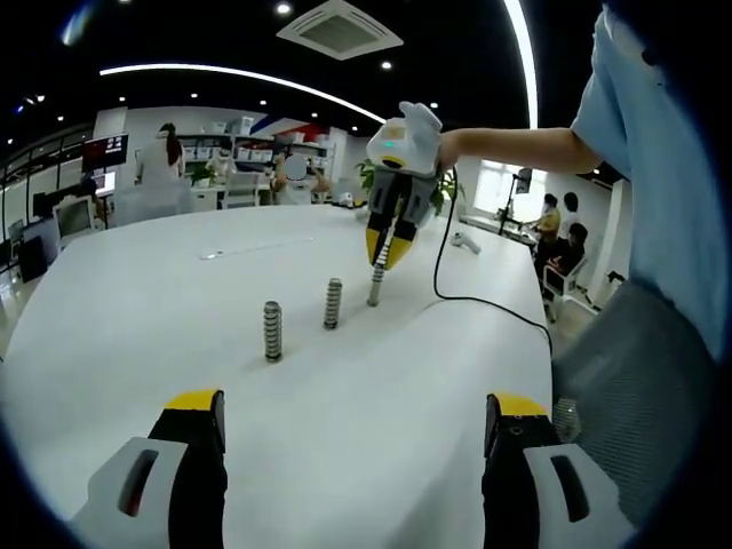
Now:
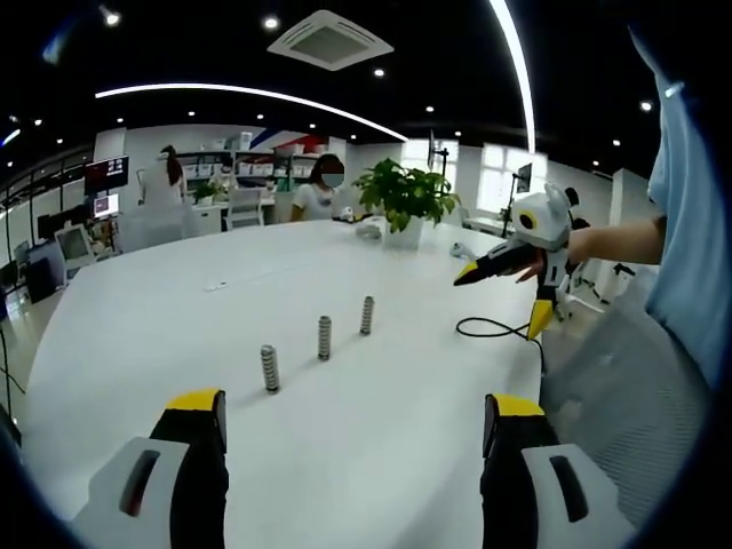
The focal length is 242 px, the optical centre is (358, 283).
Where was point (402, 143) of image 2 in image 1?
hidden
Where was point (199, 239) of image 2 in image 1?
[195, 215]
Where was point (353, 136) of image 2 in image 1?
[355, 128]
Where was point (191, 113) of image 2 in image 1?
[194, 95]
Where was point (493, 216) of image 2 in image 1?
[490, 216]
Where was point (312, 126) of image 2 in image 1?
[314, 115]
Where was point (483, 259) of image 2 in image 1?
moved
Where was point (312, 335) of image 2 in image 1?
[319, 302]
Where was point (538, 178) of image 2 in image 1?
[537, 182]
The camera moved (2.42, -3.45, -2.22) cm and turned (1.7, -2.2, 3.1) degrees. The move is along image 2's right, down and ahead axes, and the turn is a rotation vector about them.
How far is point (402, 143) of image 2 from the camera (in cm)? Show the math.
Match in image 1: hidden, so can't triangulate
Estimated depth ≈ 549.9 cm
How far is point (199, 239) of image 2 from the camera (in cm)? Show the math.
Match in image 1: (195, 215)
Lens distortion: too large to triangulate
Estimated depth ≈ 83.6 cm
